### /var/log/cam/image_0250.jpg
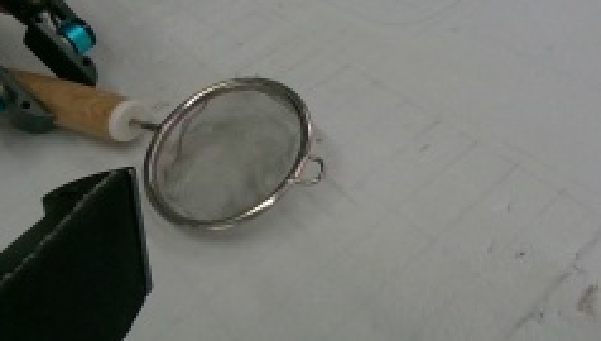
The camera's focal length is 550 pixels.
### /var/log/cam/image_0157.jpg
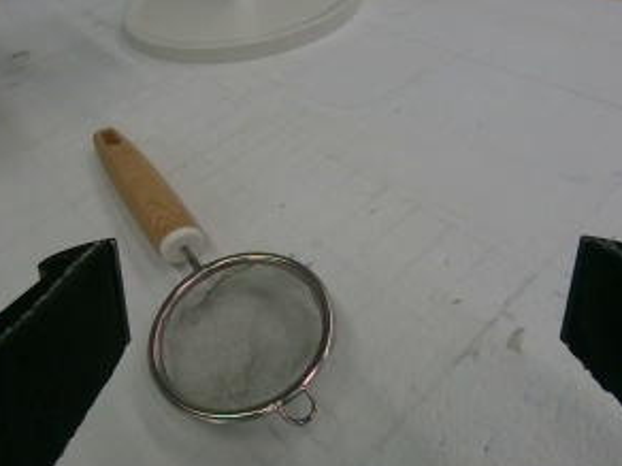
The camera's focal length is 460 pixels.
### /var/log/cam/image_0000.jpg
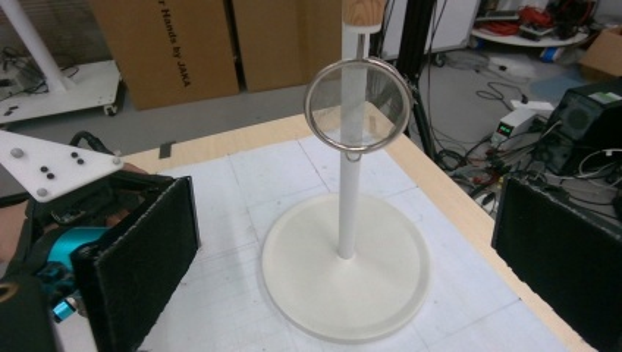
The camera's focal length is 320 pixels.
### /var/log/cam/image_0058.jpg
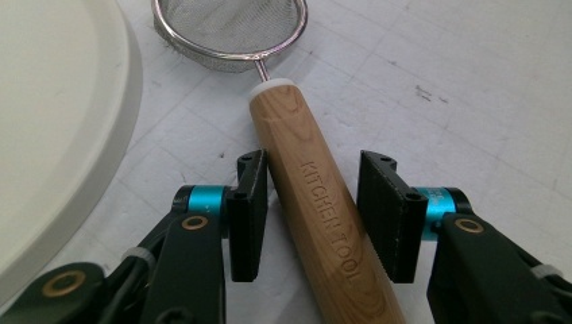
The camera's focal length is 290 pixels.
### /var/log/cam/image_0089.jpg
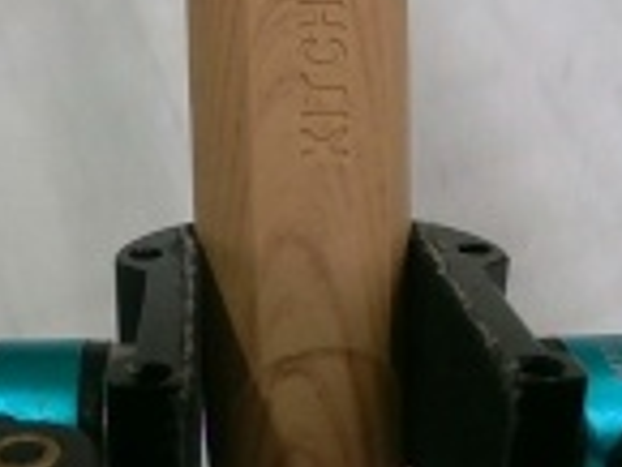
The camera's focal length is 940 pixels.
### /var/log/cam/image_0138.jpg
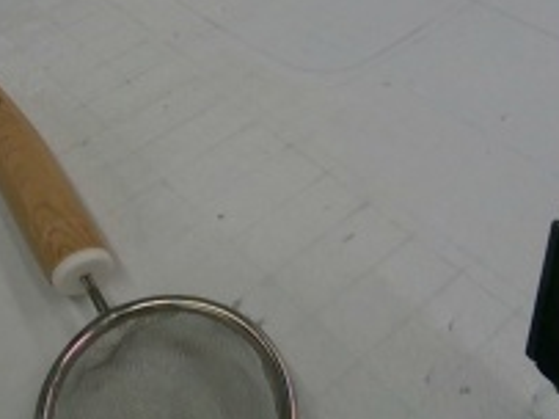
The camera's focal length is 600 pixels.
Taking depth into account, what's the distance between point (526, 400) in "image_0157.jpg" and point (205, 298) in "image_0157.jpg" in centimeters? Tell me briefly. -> Close to 12.5 centimeters.
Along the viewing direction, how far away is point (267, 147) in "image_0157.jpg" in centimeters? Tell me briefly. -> 26.2 centimeters.
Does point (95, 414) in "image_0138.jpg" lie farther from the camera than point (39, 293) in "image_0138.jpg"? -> no
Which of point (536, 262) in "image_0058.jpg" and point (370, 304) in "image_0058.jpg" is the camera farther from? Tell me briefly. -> Point (370, 304) in "image_0058.jpg" lies farther out.
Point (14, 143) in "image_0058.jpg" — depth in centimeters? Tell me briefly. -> Its depth is about 10.5 centimeters.
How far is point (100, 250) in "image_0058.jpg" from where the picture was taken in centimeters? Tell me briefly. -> It's 10.1 centimeters away.
